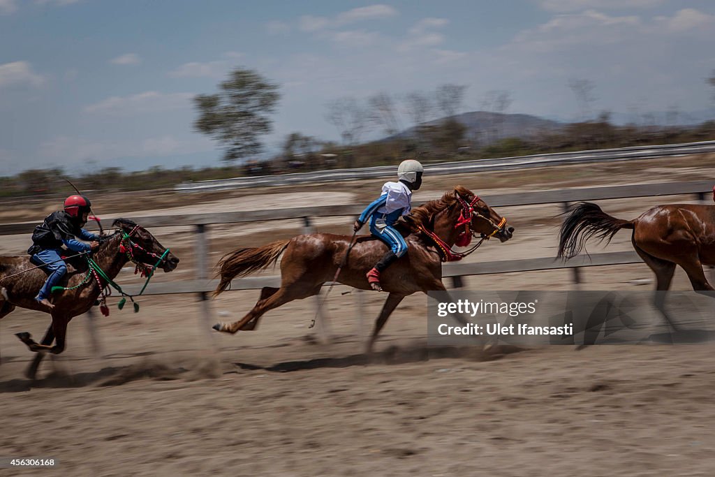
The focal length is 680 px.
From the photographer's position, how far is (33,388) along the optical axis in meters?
7.14

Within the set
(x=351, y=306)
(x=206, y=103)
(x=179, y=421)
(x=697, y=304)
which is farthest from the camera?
(x=206, y=103)

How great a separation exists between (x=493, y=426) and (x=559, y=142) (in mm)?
26088

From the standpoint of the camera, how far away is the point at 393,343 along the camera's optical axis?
7.68m

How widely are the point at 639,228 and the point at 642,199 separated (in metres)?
8.27

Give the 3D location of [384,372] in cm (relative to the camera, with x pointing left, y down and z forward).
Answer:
(-27, 133, 673)

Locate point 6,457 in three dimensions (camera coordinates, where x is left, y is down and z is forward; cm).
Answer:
(263, 165, 507)

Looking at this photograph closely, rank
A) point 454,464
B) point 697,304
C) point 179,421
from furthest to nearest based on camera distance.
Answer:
point 697,304 > point 179,421 > point 454,464

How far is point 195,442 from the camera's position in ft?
16.6

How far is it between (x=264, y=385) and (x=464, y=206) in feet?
9.42

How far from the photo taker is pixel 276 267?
10.8 meters

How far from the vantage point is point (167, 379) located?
7141 mm

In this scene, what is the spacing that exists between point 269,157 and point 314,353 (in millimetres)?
25162

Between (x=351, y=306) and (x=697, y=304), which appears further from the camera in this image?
(x=351, y=306)

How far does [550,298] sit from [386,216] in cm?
194

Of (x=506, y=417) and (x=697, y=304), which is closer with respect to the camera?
(x=506, y=417)

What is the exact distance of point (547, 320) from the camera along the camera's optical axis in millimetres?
7008

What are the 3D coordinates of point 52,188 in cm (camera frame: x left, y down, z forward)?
(1319, -214, 2919)

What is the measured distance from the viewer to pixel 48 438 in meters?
5.45

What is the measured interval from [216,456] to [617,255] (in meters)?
5.25

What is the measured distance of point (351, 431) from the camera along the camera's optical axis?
5.03 metres

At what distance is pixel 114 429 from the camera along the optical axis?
5547mm
